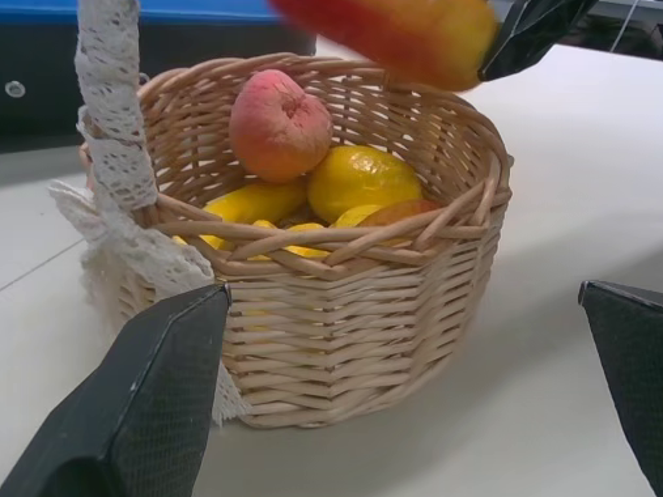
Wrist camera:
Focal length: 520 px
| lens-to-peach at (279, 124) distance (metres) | 0.294 |
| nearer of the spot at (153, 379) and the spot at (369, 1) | spot at (153, 379) |
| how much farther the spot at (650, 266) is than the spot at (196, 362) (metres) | 0.259 |
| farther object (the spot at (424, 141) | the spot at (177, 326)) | spot at (424, 141) |
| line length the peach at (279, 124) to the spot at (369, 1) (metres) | 0.112 |
